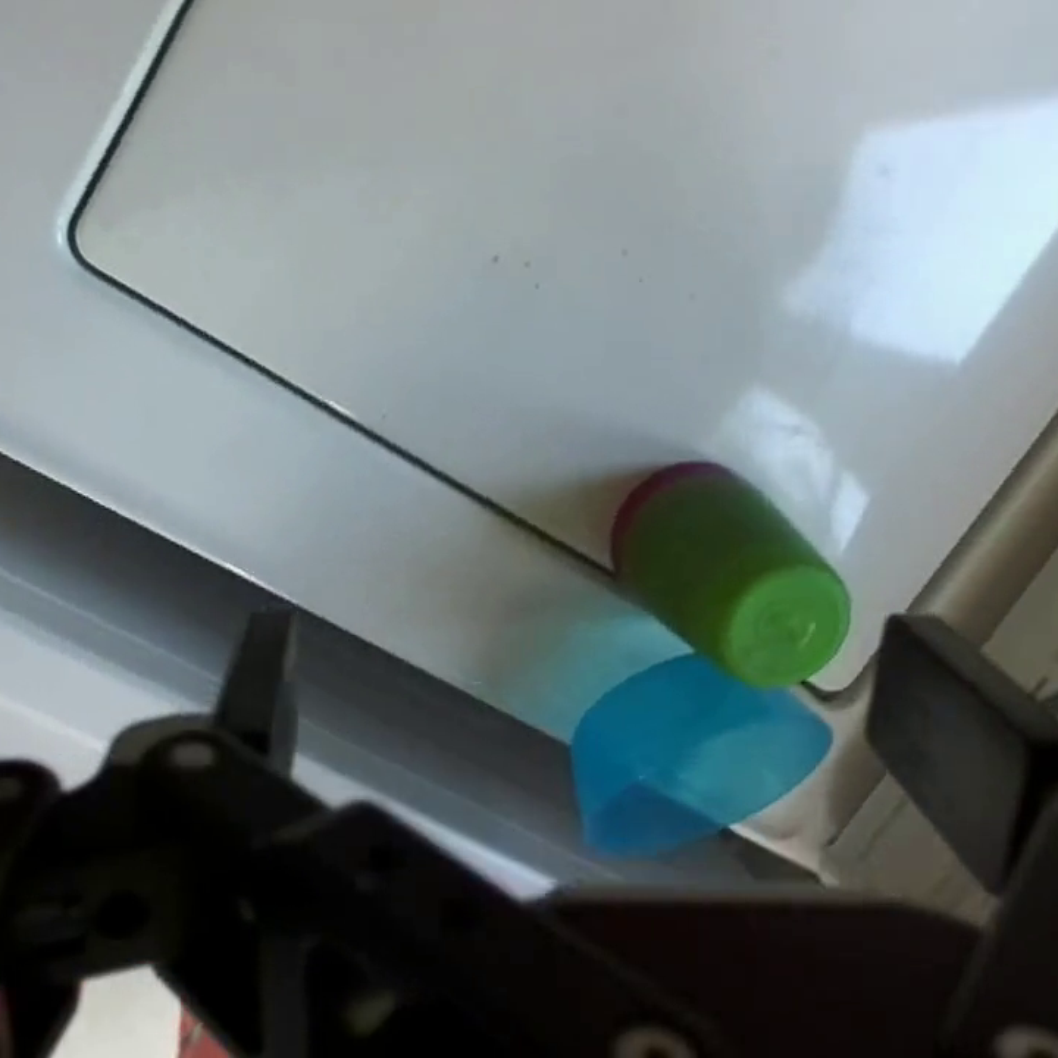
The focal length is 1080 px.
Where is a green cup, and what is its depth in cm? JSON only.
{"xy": [729, 573], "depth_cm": 41.6}
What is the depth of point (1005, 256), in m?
0.487
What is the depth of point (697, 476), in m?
0.478
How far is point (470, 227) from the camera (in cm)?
45.3
